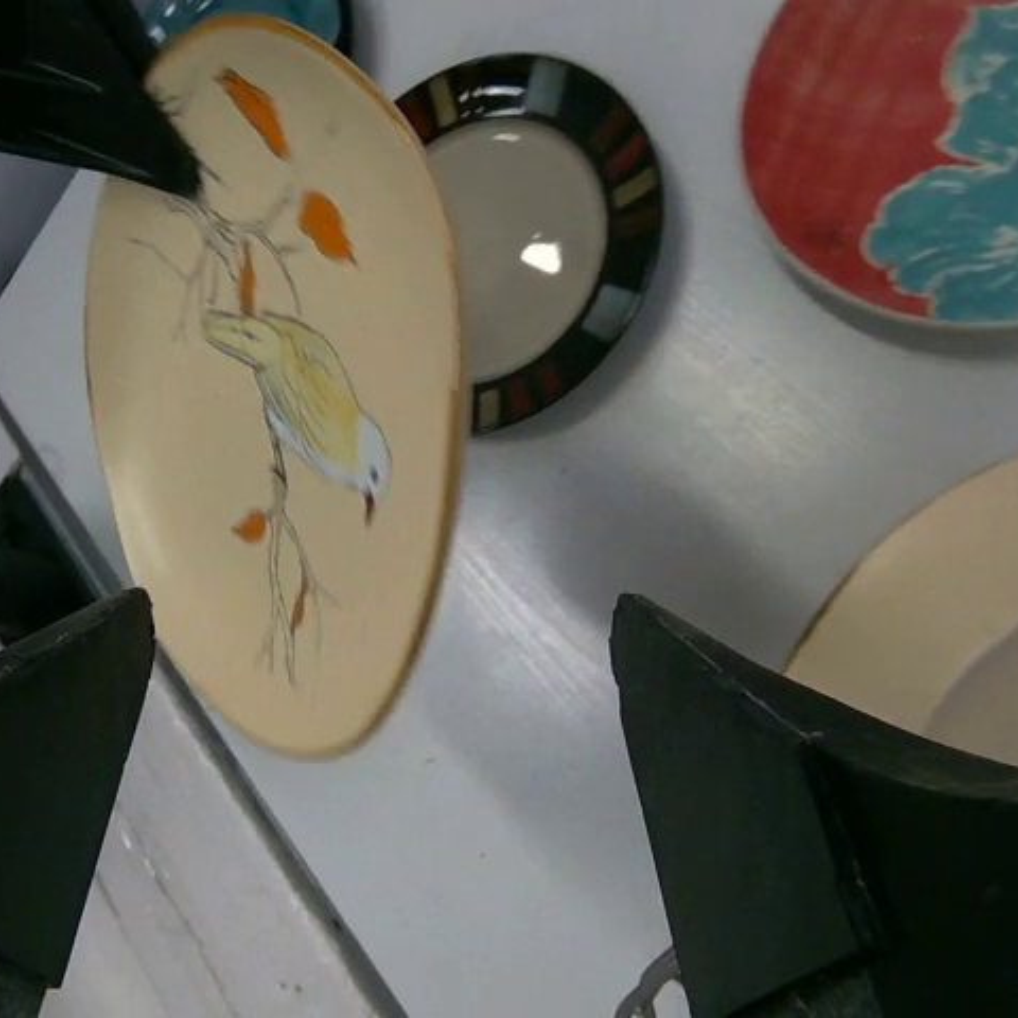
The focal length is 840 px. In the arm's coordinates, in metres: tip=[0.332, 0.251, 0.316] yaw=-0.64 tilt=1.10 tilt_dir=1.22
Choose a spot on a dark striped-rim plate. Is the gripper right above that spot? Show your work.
Dark striped-rim plate: at (630, 213)
Where the gripper would land: (706, 625)
Offset right in the image ~ -0.022 m
Offset up in the image ~ 0.210 m
Image right, in the arm's axes = (cos(yaw), sin(yaw)) = (cos(-0.64), sin(-0.64)) = (0.802, -0.597)
Image up, in the arm's axes = (-sin(yaw), cos(yaw)) = (0.597, 0.802)
Move = offset right * image right + offset up * image up = -0.022 * (0.802, -0.597) + 0.210 * (0.597, 0.802) = (0.108, 0.182) m
Target = tip + move = (0.332, 0.251) + (0.108, 0.182) = (0.440, 0.433) m
Length of the move = sqrt(0.108**2 + 0.182**2) = 0.212 m
Lined up (within 0.02 m)? 0.212 >= 0.02, so no
